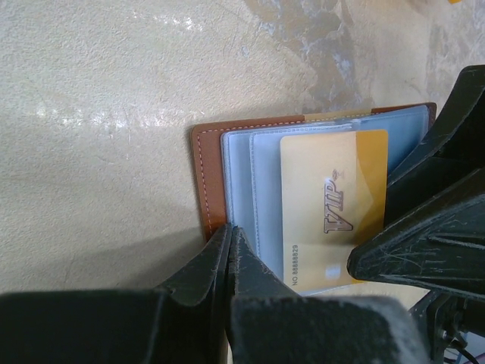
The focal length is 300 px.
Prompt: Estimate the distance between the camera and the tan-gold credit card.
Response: 5.6 inches

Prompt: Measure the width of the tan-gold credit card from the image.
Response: 2.1 inches

